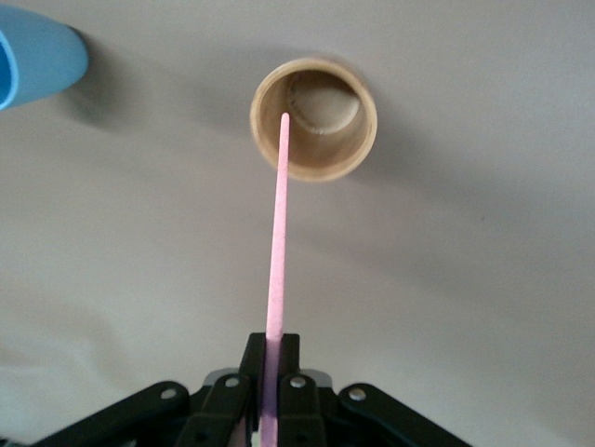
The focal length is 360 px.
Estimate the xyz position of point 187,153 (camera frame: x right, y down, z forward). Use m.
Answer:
(-0.121, -0.077, 0.387)

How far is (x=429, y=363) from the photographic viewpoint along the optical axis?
49.2 centimetres

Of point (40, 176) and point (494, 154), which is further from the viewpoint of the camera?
point (40, 176)

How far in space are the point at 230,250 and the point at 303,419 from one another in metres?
0.358

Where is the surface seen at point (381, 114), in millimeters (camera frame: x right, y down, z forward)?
(80, -108, 349)

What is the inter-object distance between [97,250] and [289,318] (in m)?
0.265

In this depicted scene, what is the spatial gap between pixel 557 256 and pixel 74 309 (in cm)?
62.9

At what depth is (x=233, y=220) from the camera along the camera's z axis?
0.420 m

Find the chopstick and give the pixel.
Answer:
(277, 242)

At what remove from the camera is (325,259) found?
0.431 meters

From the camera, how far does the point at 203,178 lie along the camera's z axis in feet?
1.309

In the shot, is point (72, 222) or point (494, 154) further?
point (72, 222)

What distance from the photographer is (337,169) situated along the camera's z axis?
0.268 metres

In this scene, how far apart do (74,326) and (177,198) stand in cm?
28.7

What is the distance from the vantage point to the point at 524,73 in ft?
1.052

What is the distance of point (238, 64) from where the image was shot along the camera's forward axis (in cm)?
34.1

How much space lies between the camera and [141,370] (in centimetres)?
55.9
